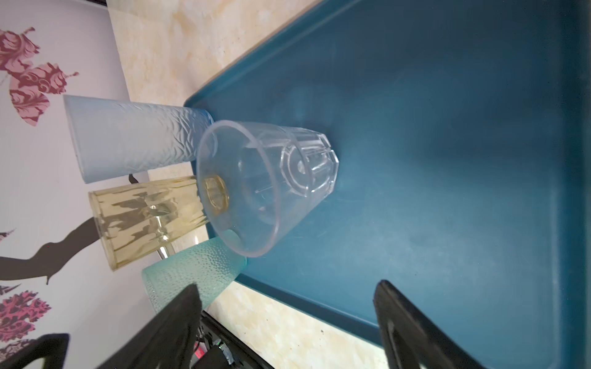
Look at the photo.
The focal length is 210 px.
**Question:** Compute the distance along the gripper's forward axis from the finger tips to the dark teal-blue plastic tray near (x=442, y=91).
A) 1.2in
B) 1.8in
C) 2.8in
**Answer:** C

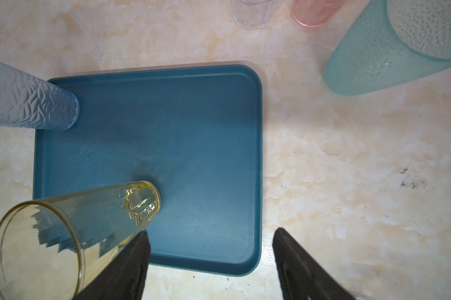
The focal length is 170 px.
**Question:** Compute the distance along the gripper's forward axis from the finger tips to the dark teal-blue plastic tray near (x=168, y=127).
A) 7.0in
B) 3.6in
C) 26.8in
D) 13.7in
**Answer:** A

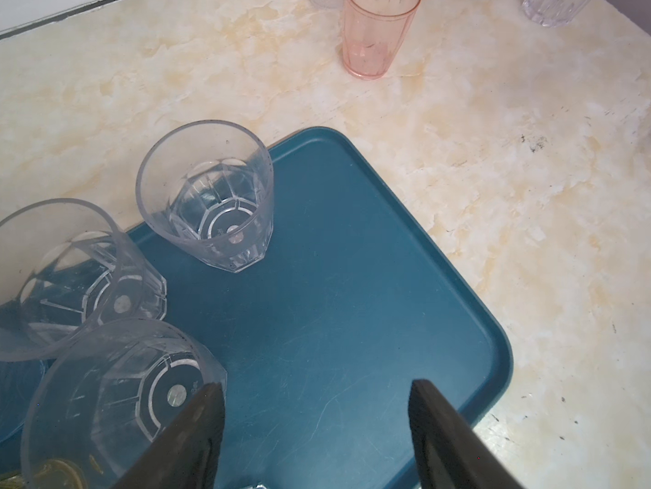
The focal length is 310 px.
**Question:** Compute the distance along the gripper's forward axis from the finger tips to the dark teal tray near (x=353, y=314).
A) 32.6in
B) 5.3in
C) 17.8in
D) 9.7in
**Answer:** B

